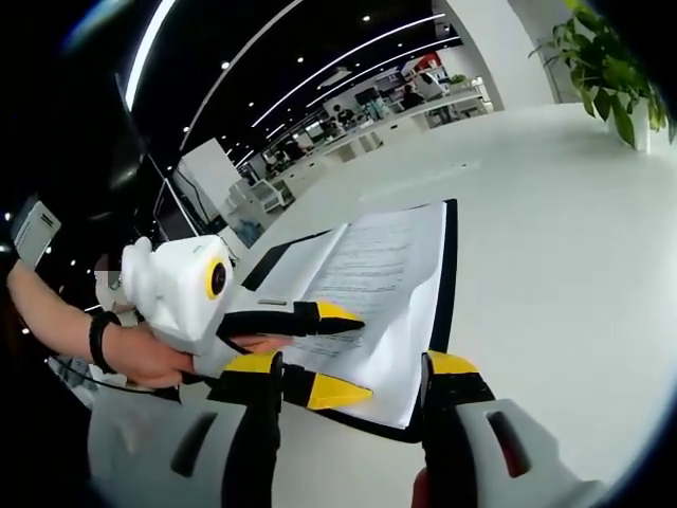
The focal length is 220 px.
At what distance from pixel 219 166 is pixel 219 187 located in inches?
21.68

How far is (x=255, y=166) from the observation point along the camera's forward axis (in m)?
4.738

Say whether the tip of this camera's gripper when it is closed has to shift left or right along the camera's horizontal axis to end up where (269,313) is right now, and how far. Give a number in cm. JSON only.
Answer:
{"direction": "left", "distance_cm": 7.2}

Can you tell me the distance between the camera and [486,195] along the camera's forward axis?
0.276 m

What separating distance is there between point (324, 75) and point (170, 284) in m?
6.271

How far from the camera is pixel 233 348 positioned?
0.452ft

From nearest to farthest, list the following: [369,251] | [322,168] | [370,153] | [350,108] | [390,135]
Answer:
1. [369,251]
2. [370,153]
3. [390,135]
4. [322,168]
5. [350,108]

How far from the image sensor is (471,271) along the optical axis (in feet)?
0.652

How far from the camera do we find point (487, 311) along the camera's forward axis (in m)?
0.158

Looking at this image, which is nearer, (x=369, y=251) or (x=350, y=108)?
(x=369, y=251)

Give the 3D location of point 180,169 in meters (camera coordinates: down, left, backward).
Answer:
(-1.883, 3.521, -3.471)

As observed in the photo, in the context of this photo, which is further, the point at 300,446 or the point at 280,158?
the point at 280,158

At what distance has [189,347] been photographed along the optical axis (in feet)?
0.363

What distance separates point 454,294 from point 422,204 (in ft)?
0.664

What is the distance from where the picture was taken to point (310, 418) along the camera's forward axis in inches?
6.34

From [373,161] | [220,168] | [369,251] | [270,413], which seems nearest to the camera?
[270,413]

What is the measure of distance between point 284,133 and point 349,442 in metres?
5.883

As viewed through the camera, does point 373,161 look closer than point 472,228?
No

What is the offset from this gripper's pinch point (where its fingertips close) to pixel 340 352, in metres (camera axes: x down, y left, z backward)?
(0.025, 0.010, -0.069)

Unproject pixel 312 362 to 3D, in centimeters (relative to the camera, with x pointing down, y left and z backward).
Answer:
(10.2, 3.4, -20.2)

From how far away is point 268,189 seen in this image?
10.262ft

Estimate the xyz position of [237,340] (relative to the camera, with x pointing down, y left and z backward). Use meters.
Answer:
(0.074, 0.099, -0.176)

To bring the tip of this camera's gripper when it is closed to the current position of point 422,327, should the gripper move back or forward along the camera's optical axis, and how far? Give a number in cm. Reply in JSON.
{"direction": "forward", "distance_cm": 4.7}

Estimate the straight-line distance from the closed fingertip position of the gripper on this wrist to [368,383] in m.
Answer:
0.046

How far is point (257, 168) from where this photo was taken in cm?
475.8

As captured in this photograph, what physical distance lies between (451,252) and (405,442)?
0.196m

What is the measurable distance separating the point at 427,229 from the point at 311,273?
0.184 m
